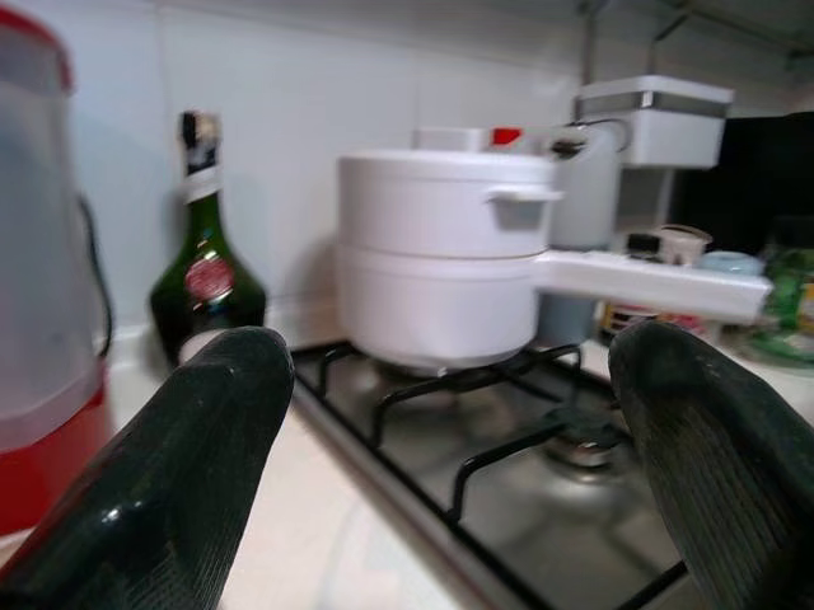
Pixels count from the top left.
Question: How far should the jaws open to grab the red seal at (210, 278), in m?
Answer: 0.037 meters

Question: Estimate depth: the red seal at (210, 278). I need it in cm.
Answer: 42.9 centimeters

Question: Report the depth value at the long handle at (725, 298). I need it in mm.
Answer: 376 millimeters

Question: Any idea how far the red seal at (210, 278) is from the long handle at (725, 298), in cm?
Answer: 40.1 centimeters

